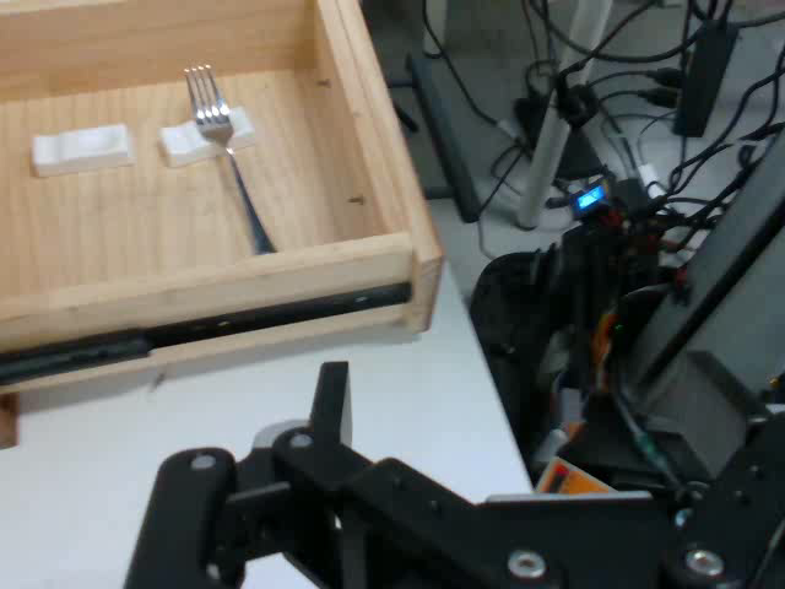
* **the white block @ 96,147 camera distance:** 59.6 centimeters
* **the white block @ 96,147 - width:** 3.3 centimeters
